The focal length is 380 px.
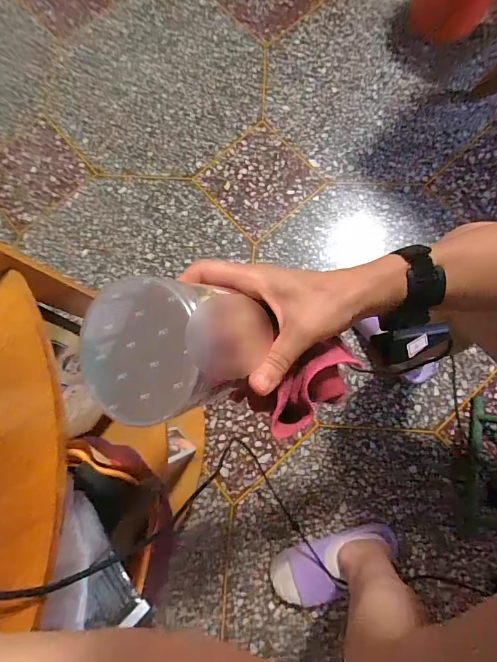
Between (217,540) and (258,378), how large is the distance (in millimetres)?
706

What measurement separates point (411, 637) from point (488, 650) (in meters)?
0.07

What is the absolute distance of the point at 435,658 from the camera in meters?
0.39

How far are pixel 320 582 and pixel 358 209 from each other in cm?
81.4

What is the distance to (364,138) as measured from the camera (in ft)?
3.08

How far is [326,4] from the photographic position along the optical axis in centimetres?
99.7

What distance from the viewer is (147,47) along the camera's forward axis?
103.9cm

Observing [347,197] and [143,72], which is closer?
[347,197]

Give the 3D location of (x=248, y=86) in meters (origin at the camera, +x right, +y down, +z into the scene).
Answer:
(0.003, -0.674, 1.001)

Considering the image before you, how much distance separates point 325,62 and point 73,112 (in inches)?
28.27

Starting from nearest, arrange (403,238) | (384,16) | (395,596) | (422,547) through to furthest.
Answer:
1. (395,596)
2. (422,547)
3. (403,238)
4. (384,16)

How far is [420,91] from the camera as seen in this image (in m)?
0.95

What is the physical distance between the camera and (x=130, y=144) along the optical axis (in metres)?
1.03

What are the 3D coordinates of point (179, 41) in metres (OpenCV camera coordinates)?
(-0.193, -0.823, 1.038)

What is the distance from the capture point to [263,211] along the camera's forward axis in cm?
95.0

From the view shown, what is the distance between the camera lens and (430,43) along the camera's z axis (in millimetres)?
934

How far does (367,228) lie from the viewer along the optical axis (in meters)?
0.91

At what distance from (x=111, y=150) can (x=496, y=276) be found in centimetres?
103.5

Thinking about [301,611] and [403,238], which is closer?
[301,611]

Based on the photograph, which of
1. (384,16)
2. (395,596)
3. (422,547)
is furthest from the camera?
(384,16)

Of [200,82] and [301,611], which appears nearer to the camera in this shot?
[301,611]

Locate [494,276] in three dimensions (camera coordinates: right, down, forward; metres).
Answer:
(0.208, -0.047, 0.299)

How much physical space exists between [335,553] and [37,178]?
3.802ft
